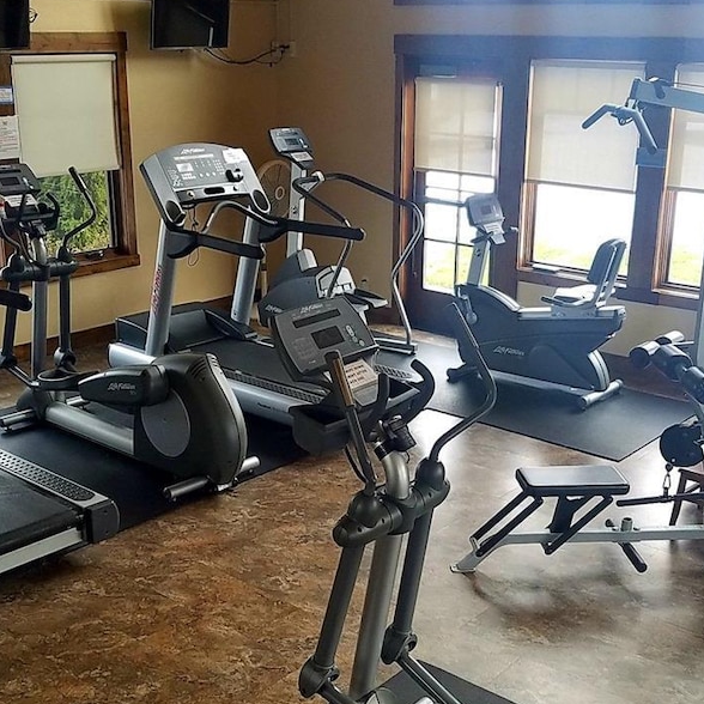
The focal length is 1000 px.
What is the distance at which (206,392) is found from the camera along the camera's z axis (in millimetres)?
4522

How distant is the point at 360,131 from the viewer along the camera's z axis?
24.9 ft

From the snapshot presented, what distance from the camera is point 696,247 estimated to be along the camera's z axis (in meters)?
6.19

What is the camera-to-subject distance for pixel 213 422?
451 centimetres

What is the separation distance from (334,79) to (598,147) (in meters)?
2.25

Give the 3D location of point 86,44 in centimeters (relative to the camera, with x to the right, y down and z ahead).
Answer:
(-177, -205, 668)

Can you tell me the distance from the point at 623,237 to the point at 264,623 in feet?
12.7

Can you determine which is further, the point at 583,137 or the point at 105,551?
the point at 583,137

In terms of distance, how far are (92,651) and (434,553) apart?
144cm

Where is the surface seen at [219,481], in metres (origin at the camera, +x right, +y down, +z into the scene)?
(-0.61, 0.60, 4.62)

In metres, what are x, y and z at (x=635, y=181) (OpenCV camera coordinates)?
(1.78, -1.07, 6.29)

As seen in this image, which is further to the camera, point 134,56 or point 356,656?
point 134,56

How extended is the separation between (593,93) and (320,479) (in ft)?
10.4

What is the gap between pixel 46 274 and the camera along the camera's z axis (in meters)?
5.15

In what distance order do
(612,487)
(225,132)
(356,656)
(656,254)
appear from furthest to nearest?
(225,132), (656,254), (612,487), (356,656)

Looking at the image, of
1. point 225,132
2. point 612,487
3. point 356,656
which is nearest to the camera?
point 356,656

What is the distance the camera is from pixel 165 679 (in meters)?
3.31

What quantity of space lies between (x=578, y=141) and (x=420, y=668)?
15.0 feet

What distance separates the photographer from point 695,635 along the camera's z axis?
3.55 metres

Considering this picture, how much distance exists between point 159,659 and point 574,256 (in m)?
4.31

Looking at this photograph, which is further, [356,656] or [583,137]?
[583,137]

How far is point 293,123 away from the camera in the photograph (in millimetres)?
8001

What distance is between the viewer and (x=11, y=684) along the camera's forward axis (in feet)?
10.7
